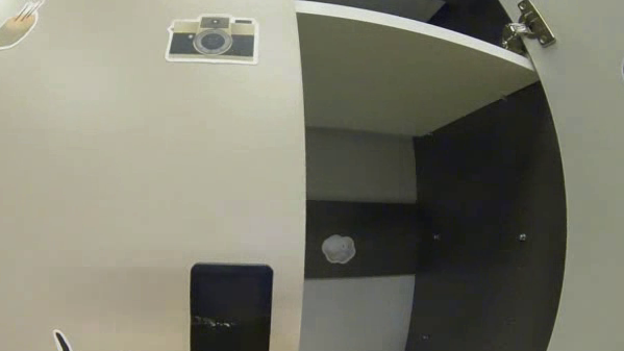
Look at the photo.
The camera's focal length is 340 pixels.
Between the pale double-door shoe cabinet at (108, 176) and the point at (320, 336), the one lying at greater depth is the point at (320, 336).
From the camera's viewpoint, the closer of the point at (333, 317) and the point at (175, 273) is the point at (175, 273).
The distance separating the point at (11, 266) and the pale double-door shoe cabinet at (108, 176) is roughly 8.0 cm.
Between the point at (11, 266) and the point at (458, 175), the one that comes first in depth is the point at (11, 266).
